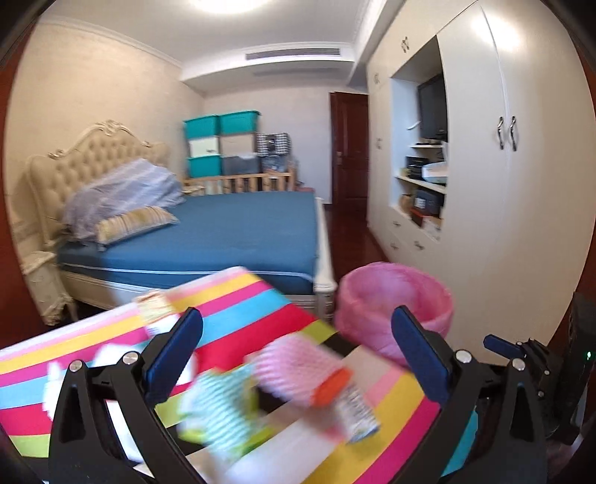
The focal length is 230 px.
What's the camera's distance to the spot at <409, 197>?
Somewhere near 1.67 m.
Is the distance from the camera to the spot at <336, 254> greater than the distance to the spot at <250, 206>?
yep
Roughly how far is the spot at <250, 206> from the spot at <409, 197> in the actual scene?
Straight line: 1.28 m.
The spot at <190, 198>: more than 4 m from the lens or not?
nope
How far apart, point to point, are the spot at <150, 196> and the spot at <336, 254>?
Roughly 1.91 m.
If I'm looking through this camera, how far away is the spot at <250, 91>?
Approximately 3.46 m.
